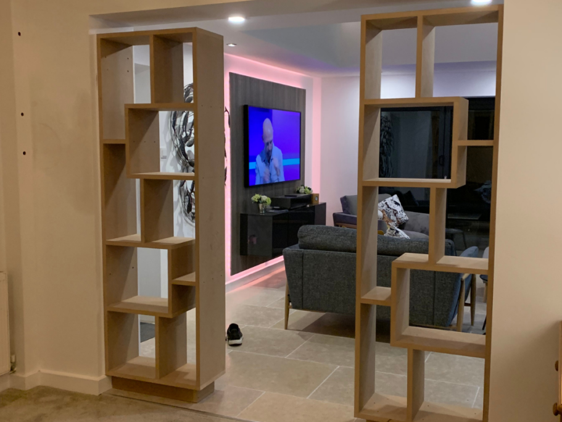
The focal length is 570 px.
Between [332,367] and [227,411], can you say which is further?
[332,367]

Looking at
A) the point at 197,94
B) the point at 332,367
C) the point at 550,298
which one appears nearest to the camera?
the point at 550,298

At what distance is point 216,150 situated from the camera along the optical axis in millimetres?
3117

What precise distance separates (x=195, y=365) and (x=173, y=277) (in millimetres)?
522

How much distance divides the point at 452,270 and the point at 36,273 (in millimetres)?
2332

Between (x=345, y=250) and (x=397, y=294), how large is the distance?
59.7 inches

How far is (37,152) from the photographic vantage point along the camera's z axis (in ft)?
10.7

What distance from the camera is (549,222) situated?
2.30 m

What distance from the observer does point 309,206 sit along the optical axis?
6.98 m

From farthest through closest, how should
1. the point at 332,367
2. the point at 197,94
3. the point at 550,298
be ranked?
the point at 332,367, the point at 197,94, the point at 550,298

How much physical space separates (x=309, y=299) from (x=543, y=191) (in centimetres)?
230

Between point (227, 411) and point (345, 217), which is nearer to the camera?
point (227, 411)

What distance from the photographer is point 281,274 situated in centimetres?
668

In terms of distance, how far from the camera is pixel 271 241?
235 inches

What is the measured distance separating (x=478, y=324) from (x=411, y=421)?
215cm

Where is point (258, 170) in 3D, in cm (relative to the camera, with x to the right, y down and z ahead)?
(-25, -45, 631)

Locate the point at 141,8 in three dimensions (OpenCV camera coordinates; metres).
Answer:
(-0.72, -1.04, 2.95)

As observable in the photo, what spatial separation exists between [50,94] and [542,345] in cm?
280

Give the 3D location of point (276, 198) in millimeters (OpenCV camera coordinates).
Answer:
(-57, -143, 6565)

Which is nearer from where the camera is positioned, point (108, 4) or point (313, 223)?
point (108, 4)

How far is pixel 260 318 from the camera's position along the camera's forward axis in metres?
4.85

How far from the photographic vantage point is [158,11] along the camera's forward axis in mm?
2957

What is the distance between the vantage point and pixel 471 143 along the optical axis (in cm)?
237
